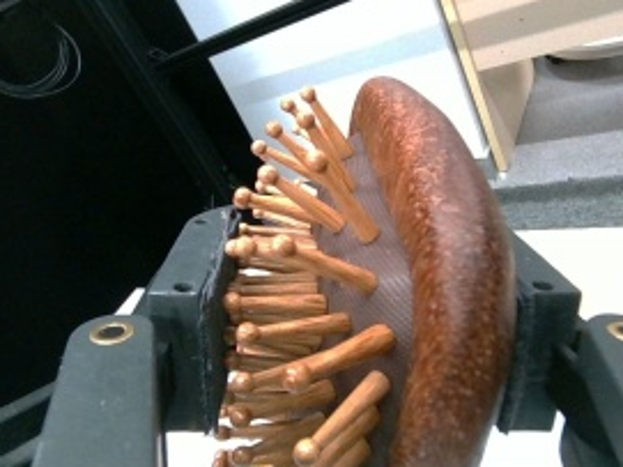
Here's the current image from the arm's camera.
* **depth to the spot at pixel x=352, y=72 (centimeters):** 139
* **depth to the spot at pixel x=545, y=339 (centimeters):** 8
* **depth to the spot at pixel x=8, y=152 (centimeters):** 120
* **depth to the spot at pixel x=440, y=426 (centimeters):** 6
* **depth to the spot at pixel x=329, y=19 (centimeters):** 131
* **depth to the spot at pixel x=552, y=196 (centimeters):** 129
